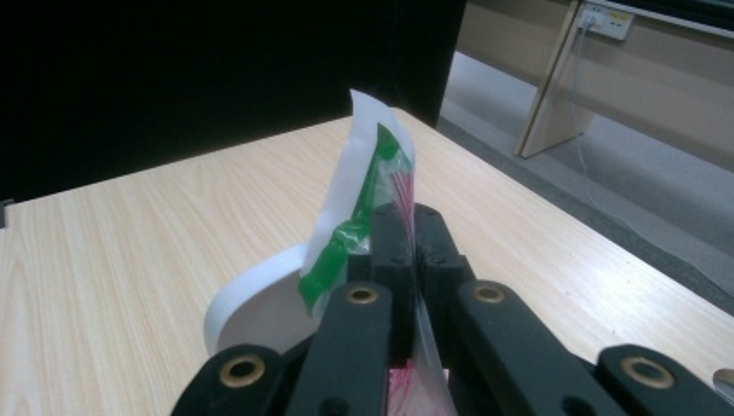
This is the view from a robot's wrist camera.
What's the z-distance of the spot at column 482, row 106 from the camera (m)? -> 2.378
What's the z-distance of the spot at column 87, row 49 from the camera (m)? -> 0.566
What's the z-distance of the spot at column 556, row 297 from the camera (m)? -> 0.364
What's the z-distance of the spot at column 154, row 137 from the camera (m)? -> 0.701
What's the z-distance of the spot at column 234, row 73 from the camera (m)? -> 0.745
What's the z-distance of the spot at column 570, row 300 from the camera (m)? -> 0.363
